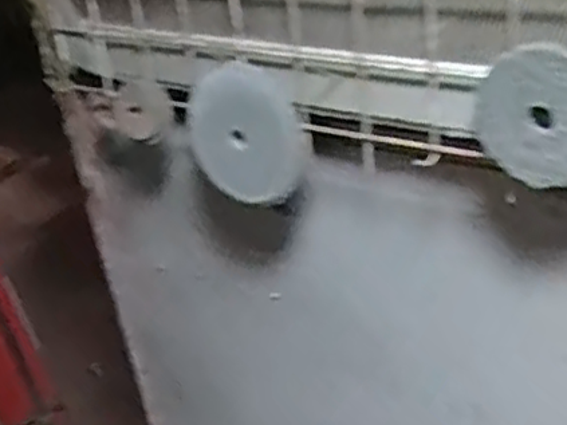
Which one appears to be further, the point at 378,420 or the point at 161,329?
the point at 161,329

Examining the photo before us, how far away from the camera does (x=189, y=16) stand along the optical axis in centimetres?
64.6

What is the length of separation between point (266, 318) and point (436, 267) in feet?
0.704

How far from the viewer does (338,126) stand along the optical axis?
0.595 meters

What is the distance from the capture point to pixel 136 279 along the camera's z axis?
0.878m

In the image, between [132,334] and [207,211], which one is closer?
[207,211]

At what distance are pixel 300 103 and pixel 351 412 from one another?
0.346 meters

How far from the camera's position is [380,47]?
549mm

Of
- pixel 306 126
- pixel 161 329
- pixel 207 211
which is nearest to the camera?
pixel 306 126

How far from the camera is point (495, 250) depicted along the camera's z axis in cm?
62.0

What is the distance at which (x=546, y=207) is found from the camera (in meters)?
0.572

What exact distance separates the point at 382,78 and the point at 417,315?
9.54 inches

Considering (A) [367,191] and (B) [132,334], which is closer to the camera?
(A) [367,191]

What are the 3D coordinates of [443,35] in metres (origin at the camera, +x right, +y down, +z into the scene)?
(0.101, -0.112, 0.514)

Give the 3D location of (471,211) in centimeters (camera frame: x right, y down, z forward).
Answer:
(14.0, -0.1, 60.5)

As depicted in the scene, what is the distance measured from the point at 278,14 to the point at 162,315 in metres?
0.419

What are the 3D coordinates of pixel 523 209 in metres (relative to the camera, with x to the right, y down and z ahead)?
(0.171, -0.002, 0.578)

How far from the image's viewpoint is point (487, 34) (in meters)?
0.489

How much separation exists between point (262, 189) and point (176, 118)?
0.342 ft

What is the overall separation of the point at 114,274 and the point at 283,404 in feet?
0.772

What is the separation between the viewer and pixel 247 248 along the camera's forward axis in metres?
0.778

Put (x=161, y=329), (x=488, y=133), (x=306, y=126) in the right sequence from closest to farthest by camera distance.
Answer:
(x=488, y=133) < (x=306, y=126) < (x=161, y=329)

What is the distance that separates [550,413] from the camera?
66.9 cm
